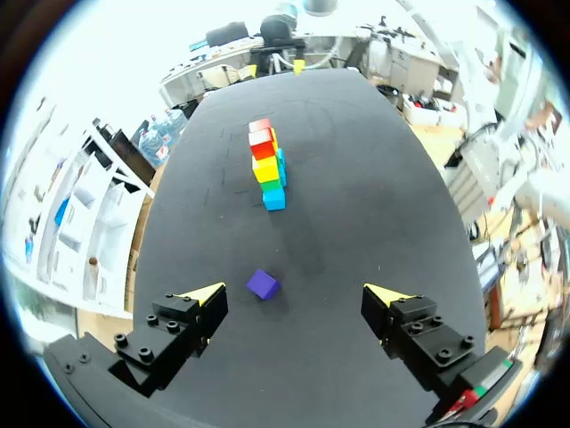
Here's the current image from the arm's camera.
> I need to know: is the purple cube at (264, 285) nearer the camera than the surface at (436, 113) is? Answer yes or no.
Yes.
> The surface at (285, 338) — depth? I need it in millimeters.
Approx. 221 mm.
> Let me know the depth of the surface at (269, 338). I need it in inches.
Approx. 8.8 in.
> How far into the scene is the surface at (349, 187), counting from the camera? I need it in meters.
Approx. 0.319 m.
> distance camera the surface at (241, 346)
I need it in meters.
Approx. 0.220 m.
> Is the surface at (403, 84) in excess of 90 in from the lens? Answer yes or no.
No.
